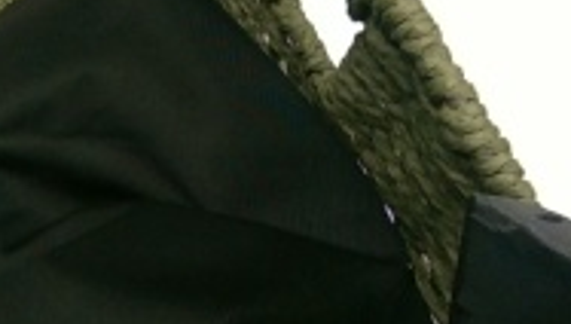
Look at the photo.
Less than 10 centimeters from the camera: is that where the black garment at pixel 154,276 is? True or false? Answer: false
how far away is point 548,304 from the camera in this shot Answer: 8.5 centimeters
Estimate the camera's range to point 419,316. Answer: 15.9 centimeters
